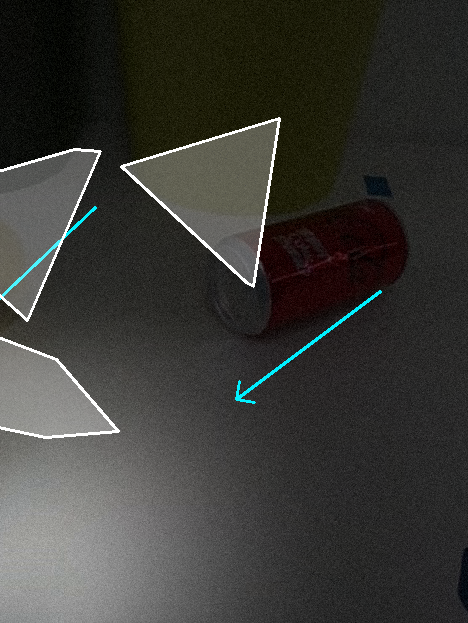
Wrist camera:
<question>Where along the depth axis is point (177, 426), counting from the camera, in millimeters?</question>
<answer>Point (177, 426) sits 294 mm from the camera.</answer>
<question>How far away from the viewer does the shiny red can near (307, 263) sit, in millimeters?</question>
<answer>The shiny red can near (307, 263) sits 337 mm from the camera.</answer>
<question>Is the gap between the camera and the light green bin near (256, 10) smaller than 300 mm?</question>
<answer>nope</answer>
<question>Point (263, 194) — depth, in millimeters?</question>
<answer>Looking through the camera, point (263, 194) is about 467 mm away.</answer>
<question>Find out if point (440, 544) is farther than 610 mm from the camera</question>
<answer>nope</answer>
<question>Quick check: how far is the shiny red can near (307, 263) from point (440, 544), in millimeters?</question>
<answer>Measured point to point, the shiny red can near (307, 263) and point (440, 544) are 150 mm apart.</answer>
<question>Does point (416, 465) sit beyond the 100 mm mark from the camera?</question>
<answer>yep</answer>
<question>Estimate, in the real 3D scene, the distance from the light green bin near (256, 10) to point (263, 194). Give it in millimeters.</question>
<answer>The distance from the light green bin near (256, 10) to point (263, 194) is 117 mm.</answer>
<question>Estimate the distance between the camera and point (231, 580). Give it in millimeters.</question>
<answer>As far as I can tell, point (231, 580) is 230 mm from the camera.</answer>
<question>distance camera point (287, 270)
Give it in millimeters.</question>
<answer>The z-distance from the camera to point (287, 270) is 330 mm.</answer>
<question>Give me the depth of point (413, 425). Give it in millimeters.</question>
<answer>In this image, the depth of point (413, 425) is roughly 307 mm.</answer>
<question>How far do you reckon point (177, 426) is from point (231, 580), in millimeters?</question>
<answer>A string stretched from point (177, 426) to point (231, 580) would measure 82 mm.</answer>
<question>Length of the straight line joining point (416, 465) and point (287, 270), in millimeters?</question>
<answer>Point (416, 465) and point (287, 270) are 112 mm apart.</answer>
